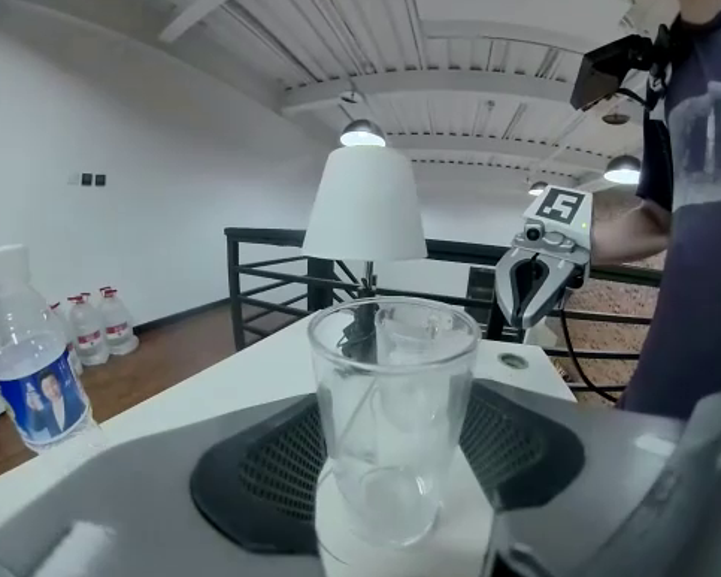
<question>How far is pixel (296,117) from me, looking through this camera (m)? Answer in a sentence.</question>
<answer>The z-distance from the camera to pixel (296,117) is 2.73 meters.</answer>
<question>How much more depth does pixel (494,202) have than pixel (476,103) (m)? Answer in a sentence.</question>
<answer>The depth offset of pixel (494,202) relative to pixel (476,103) is 1.61 meters.</answer>
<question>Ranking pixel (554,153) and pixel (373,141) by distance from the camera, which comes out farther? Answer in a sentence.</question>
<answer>Of pixel (554,153) and pixel (373,141), the one with the larger depth is pixel (554,153).</answer>
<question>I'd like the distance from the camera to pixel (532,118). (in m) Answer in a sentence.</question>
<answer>Pixel (532,118) sits 2.06 meters from the camera.</answer>
